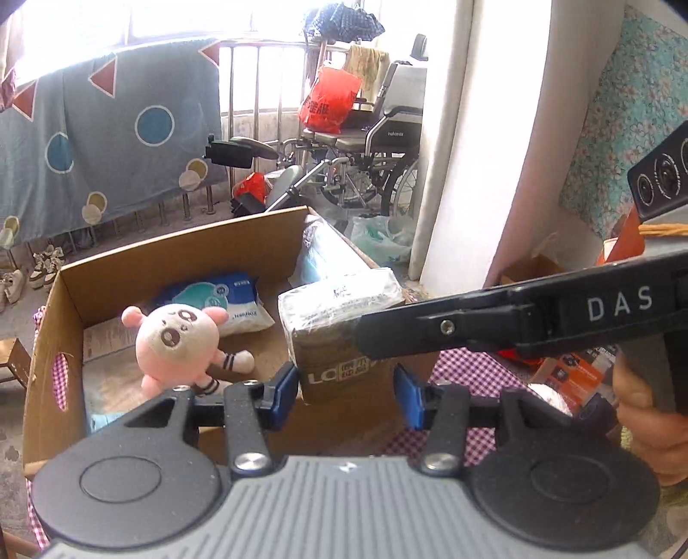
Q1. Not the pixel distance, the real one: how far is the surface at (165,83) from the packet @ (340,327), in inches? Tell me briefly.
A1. Somewhere around 67.3 in.

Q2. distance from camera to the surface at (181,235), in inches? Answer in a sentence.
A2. I'd say 14.6 in.

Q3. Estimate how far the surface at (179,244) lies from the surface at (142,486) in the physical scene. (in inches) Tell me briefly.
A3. Around 15.4 in.

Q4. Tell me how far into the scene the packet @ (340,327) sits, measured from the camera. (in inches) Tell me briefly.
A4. Around 5.1 in.

